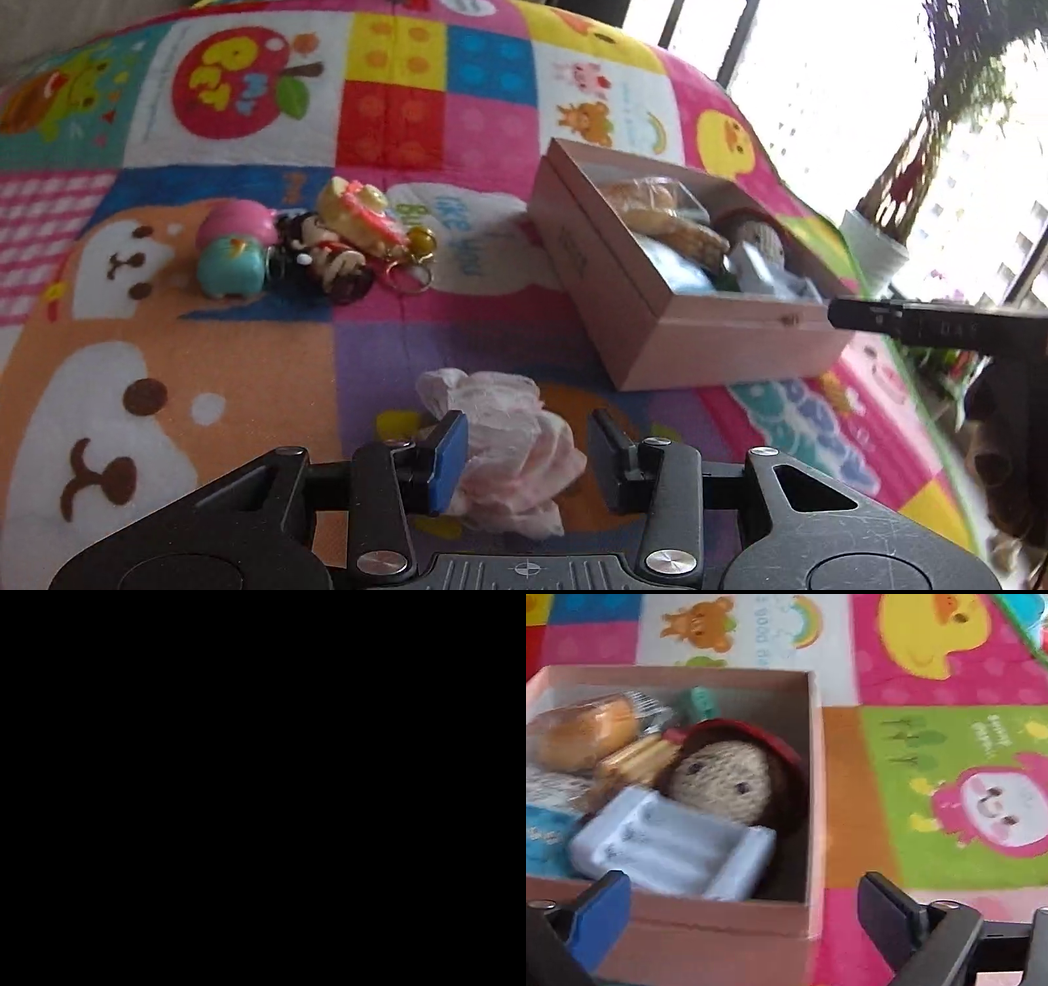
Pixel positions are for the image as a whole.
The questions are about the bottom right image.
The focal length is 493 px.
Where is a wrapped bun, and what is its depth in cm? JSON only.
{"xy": [590, 730], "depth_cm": 27.1}
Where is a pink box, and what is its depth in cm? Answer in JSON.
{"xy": [709, 931], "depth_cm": 17.3}
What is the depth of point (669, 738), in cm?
30.6
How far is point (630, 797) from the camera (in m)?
0.22
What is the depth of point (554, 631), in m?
0.45
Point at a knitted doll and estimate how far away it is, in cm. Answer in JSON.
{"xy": [728, 780], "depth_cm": 23.2}
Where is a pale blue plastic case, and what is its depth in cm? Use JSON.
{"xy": [669, 845], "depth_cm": 21.1}
